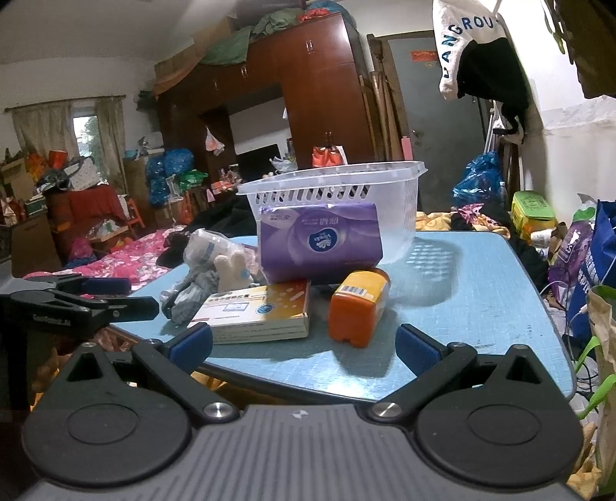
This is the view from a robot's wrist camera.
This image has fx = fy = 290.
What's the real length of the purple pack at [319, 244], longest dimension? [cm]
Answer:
around 11.7 centimeters
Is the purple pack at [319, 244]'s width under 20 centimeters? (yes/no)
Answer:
yes
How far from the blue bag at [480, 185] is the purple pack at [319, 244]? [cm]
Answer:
around 155.8 centimeters
